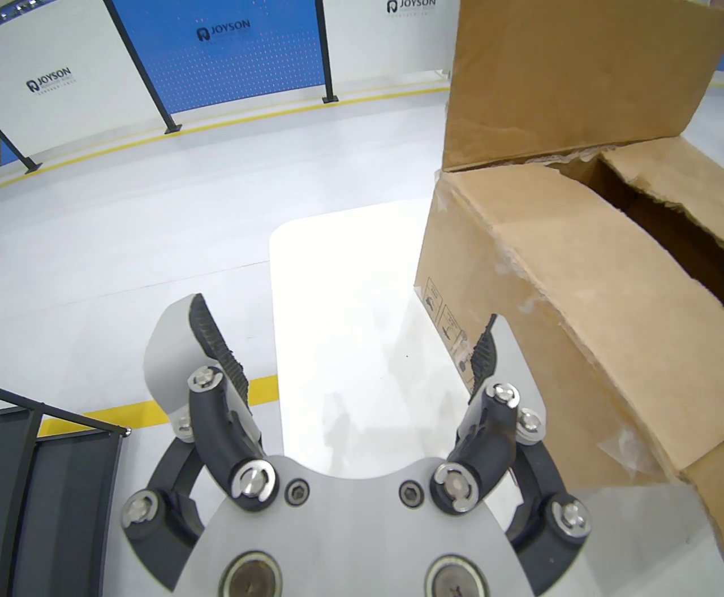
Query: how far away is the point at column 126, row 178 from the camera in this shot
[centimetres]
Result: 193.7 centimetres
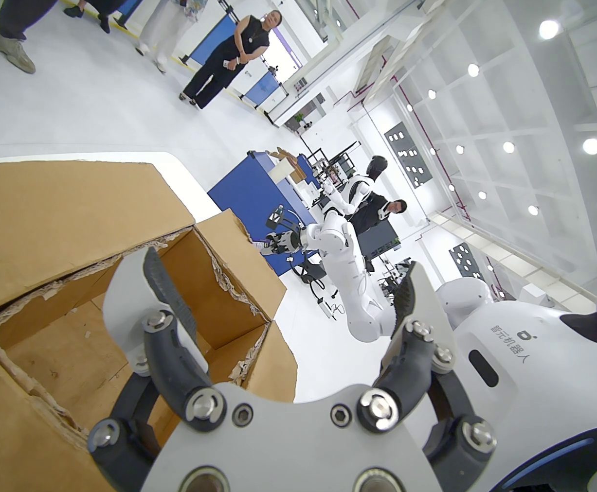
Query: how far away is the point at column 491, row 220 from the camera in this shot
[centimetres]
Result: 552.2 centimetres
